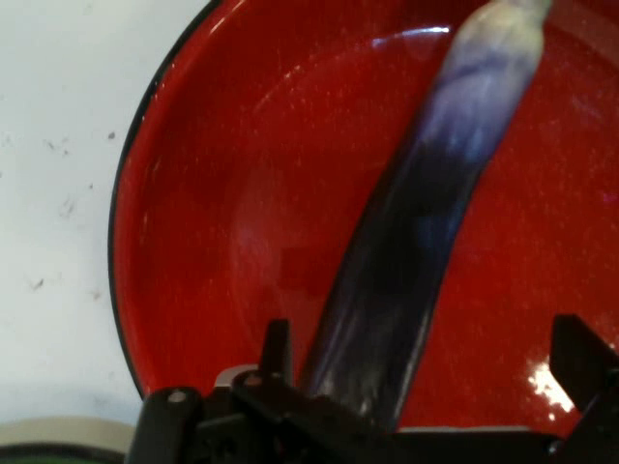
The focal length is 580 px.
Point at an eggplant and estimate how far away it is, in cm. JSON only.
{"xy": [434, 192], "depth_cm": 20.7}
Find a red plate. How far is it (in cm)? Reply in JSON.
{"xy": [243, 192], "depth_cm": 23.8}
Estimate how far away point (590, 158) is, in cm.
23.0
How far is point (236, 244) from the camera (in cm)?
24.1
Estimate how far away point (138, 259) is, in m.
0.218
